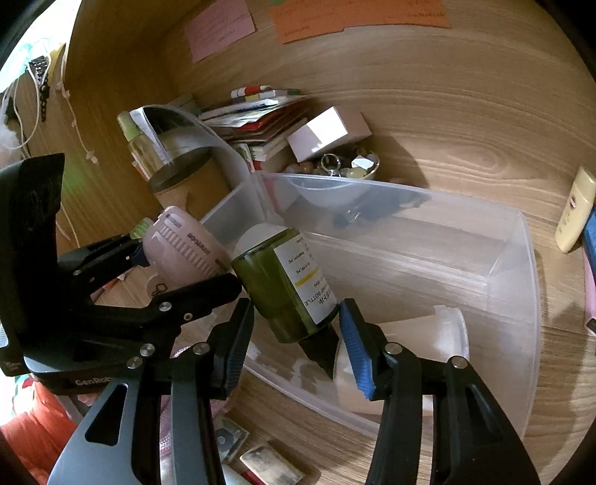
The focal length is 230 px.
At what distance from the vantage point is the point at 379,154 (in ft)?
0.871

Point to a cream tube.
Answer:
(574, 208)

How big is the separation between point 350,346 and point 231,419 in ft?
0.397

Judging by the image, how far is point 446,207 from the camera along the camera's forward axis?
5.68 inches

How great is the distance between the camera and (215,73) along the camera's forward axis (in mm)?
286

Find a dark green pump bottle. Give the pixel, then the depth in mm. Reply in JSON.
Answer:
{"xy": [275, 284], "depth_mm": 105}

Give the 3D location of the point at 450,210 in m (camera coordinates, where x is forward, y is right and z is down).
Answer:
(0.144, 0.118, -0.028)

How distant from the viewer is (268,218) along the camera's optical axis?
0.265 meters

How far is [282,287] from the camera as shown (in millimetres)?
105

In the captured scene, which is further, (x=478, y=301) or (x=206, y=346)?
(x=478, y=301)

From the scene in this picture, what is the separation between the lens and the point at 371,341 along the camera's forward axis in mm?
80

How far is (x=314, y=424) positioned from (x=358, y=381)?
8.7 centimetres

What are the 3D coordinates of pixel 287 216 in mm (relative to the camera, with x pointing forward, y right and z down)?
(259, -8, -35)

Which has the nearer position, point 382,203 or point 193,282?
point 193,282

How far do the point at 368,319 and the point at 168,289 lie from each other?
0.486ft

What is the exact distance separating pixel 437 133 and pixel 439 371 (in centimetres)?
25.0

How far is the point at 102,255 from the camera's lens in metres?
0.123

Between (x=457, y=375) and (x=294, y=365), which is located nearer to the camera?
(x=457, y=375)

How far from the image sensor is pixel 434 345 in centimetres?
8.5
